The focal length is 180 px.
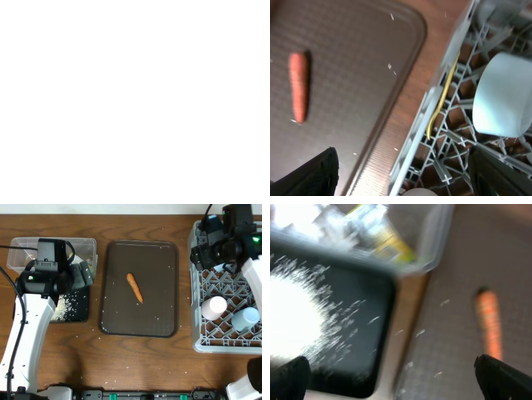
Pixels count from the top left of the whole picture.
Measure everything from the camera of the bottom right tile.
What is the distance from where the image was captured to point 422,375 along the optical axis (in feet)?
0.978

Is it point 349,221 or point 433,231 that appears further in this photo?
point 349,221

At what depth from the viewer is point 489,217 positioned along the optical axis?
0.338 metres

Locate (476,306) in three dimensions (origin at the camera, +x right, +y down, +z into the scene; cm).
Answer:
(13.4, 0.9, 32.3)

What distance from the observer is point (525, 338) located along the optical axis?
0.339 m

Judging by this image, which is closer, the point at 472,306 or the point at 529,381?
the point at 529,381

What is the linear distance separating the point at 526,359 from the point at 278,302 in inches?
17.28

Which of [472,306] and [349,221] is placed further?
[472,306]

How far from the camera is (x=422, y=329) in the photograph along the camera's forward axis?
0.989 ft

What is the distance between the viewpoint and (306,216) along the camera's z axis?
0.255 m

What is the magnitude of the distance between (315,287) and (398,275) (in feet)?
0.436

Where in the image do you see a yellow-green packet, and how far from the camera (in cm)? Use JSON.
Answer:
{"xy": [390, 242], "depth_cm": 28.7}

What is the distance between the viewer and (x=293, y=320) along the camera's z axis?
0.261 m

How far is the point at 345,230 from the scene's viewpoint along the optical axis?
258mm

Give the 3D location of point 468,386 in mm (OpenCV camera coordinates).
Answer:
(117, 148, 313)

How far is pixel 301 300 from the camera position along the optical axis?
26.5 centimetres

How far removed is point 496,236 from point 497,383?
0.336 m

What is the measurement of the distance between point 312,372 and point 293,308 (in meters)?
0.102
